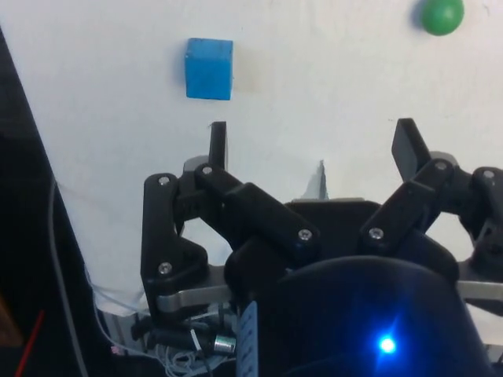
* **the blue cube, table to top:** 2.3 in
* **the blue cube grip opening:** 2.0 in
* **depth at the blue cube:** 19.9 in
